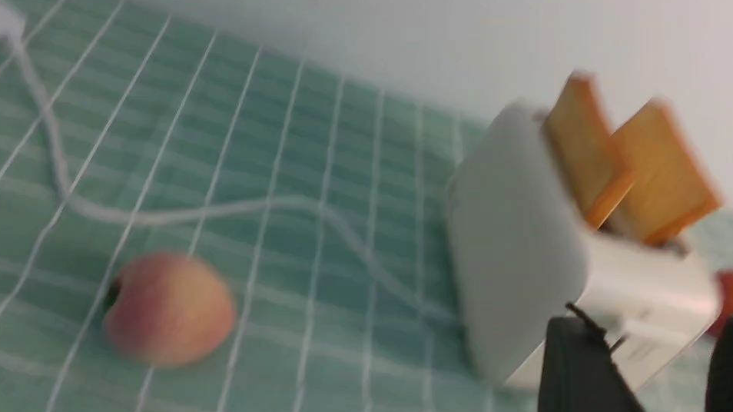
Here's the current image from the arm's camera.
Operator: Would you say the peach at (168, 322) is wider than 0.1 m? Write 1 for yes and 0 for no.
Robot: 0
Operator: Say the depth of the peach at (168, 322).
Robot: Approx. 0.400 m.
